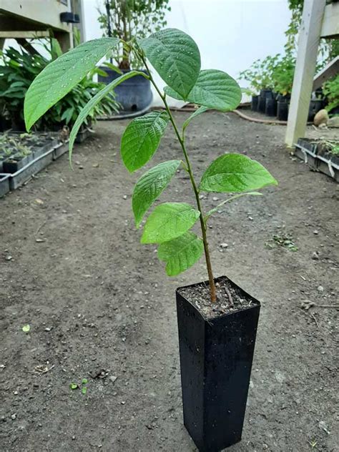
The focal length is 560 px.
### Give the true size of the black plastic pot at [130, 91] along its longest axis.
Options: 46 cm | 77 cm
46 cm

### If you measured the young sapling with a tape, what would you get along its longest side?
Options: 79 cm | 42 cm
42 cm

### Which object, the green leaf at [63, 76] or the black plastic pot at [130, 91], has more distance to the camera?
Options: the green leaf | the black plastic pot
the black plastic pot

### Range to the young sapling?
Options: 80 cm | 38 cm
80 cm

